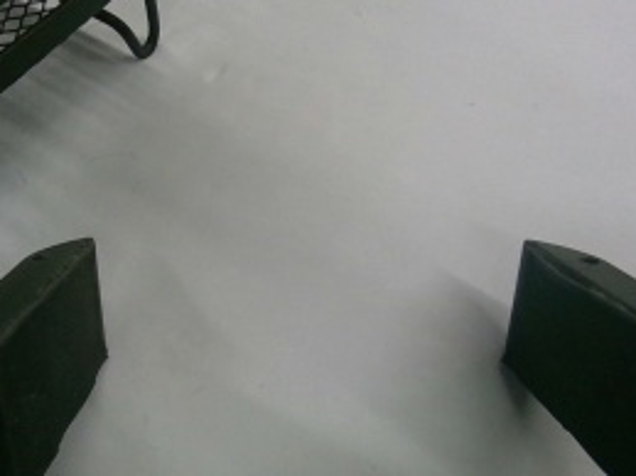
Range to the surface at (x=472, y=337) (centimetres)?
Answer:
I'd estimate 10.9 centimetres.
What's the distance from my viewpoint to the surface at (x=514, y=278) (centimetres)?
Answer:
11.7 centimetres.
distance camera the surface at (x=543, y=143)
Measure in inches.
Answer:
5.3 inches, roughly.
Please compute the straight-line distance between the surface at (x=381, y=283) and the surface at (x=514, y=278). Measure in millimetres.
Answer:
Around 28 millimetres.
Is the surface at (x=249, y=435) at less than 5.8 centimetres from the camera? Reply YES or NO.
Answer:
NO
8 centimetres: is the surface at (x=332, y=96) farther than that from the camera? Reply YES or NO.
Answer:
YES
